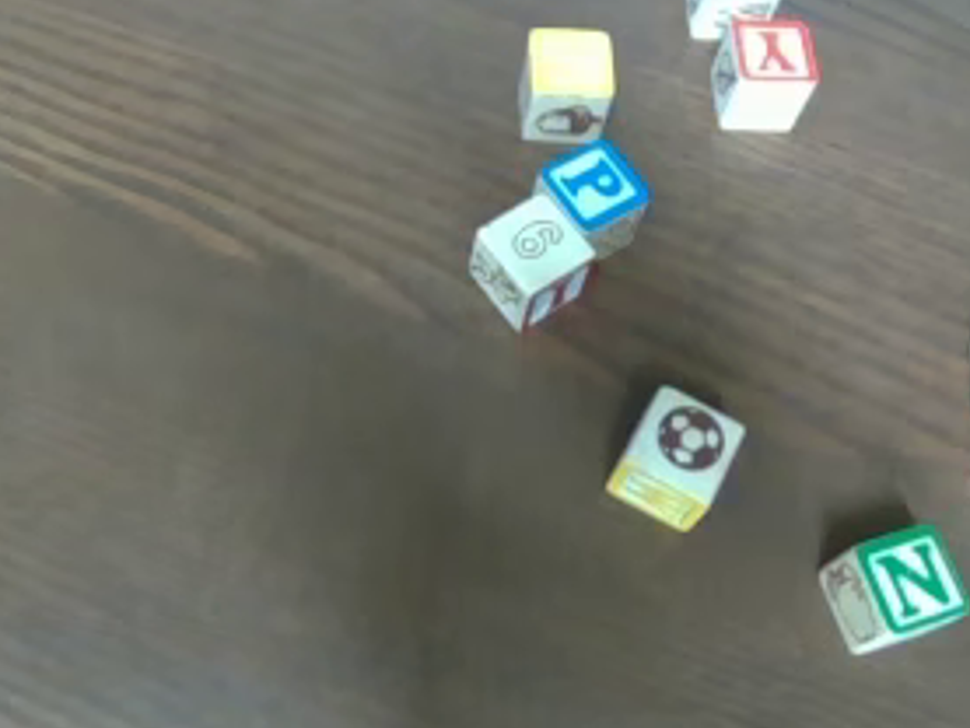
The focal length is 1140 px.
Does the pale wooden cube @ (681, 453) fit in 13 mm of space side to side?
no
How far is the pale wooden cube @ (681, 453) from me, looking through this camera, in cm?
roughly 35.4 cm
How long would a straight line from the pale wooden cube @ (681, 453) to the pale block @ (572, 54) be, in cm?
roughly 15.8 cm
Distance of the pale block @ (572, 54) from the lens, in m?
roughly 0.419 m
